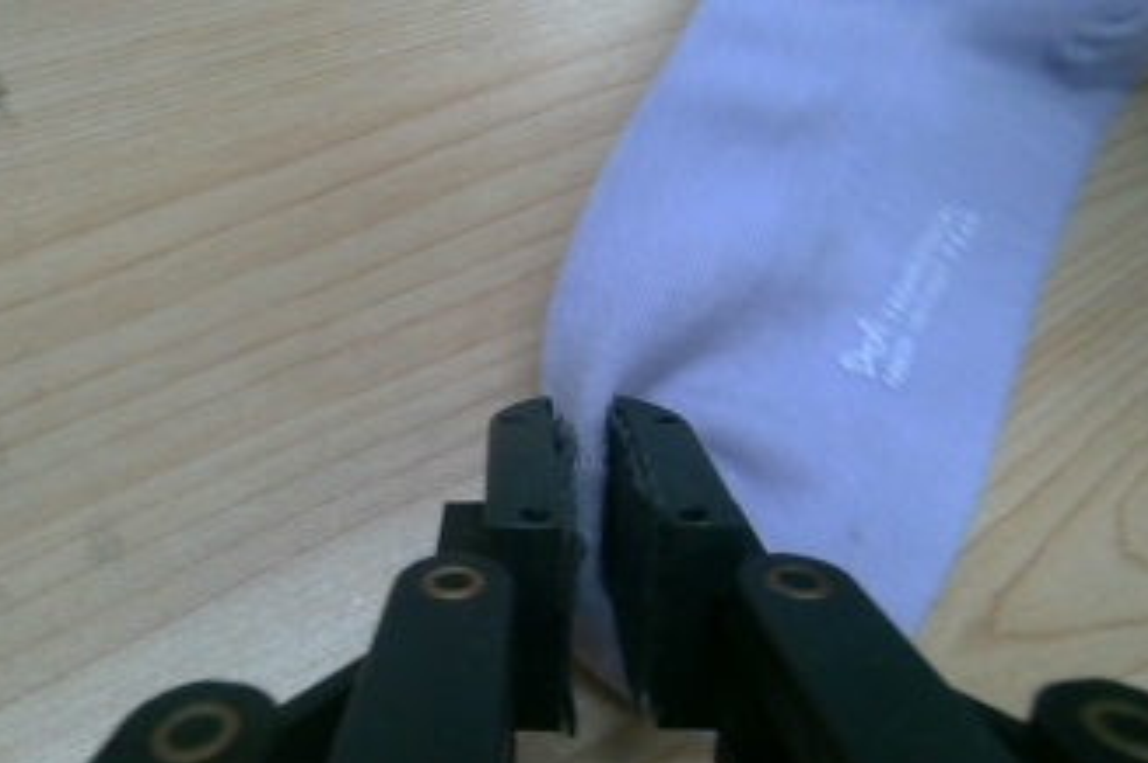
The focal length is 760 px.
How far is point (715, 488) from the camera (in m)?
0.08
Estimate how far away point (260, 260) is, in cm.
13.8
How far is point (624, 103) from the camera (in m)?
0.16
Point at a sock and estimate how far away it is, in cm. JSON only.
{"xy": [841, 180], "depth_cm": 13.9}
